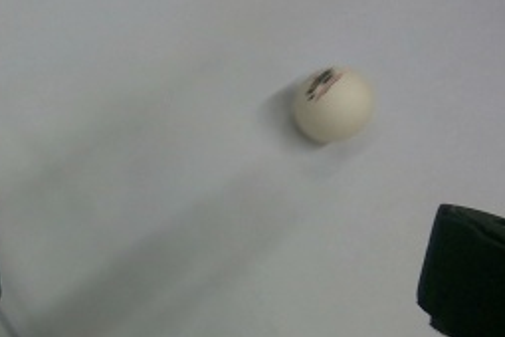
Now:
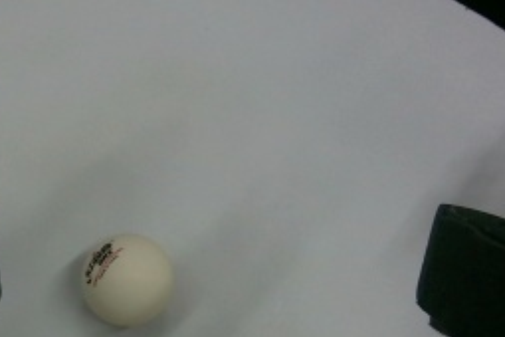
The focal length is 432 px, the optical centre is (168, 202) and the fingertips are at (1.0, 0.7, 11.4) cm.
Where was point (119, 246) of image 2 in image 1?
[340, 71]
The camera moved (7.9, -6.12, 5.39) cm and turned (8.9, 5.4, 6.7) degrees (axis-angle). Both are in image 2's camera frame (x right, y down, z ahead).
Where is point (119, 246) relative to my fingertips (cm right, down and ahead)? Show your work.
Match in image 1: (340, 71)
Lens distortion: small
Corrected for the turn = (340, 71) rotated by (-8.9, -5.4, -6.7) degrees = (278, 129)
Disparity in x = 278 - 119 = 159 px
Pixels from centre = 278 - 168 = 110 px
Depth = (focal length · move right - pixels from centre · move ahead) / disparity = (432 · 7.9 - 110 · 5.39) / 159 = (3412.8 - 592.9) / 159 = 2819.9 / 159 = 17.7 cm
Right of the camera = (x - centre x) · depth / focal length = (119 - 168) · 17.7 / 432 = -2.0 cm
Down from the camera = (y - centre y) · depth / focal length = (246 - 202) · 17.7 / 432 = 1.8 cm
From the fingertips = (right, down, depth) - fingertips = (-2.0, 1.8, 17.7) - (1.0, 0.7, 11.4) = (-3.0, 1.1, 6.3) cm
Is that point where the fingertips would close? no
